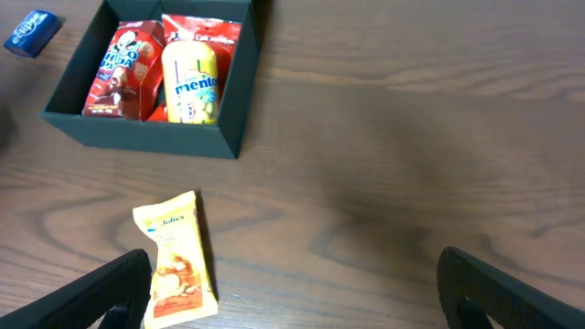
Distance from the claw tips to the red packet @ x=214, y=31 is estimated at 0.366 meters.
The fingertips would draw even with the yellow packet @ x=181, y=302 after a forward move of 0.128 meters.
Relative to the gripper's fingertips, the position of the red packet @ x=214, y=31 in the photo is higher.
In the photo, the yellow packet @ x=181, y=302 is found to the left of the gripper.
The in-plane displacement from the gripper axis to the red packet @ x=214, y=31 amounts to 0.100 meters left and 0.068 meters up.
